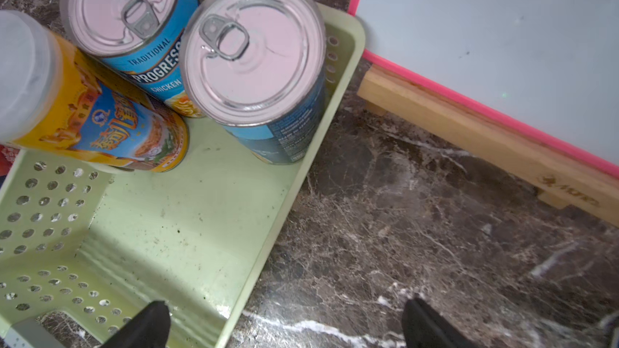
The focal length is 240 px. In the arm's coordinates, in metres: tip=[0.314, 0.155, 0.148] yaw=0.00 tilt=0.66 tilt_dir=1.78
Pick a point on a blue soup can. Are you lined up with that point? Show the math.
Blue soup can: at (132, 33)
Where the gripper would land if lowered vertically: (306, 262)
Gap right in the picture ≈ -0.101 m
Gap up in the picture ≈ 0.143 m
Picture right, in the arm's axes = (cos(yaw), sin(yaw)) = (cos(0.00), sin(0.00)) = (1.000, 0.000)
Picture up, in the arm's axes = (-sin(yaw), cos(yaw)) = (0.000, 1.000)
Move = gap right · picture right + gap up · picture up = -0.101 · (1.000, 0.000) + 0.143 · (0.000, 1.000) = (-0.101, 0.143) m
New position = tip + move = (0.314, 0.155) + (-0.101, 0.143) = (0.213, 0.298) m
Length of the move = √((-0.101)² + 0.143²) = 0.175 m
Lined up (within 0.02 m)? 0.175 ≥ 0.02, so no
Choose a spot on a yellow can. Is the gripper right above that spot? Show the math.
Yellow can: at (87, 120)
Where the gripper would land if lowered vertically: (306, 262)
Gap right in the picture ≈ -0.126 m
Gap up in the picture ≈ 0.090 m
Picture right, in the arm's axes = (cos(yaw), sin(yaw)) = (cos(0.00), sin(0.00)) = (1.000, 0.000)
Picture up, in the arm's axes = (-sin(yaw), cos(yaw)) = (0.000, 1.000)
Move = gap right · picture right + gap up · picture up = -0.126 · (1.000, 0.000) + 0.090 · (0.000, 1.000) = (-0.126, 0.090) m
New position = tip + move = (0.314, 0.155) + (-0.126, 0.090) = (0.188, 0.245) m
Length of the move = √((-0.126)² + 0.090²) = 0.155 m
Lined up (within 0.02 m)? 0.155 ≥ 0.02, so no
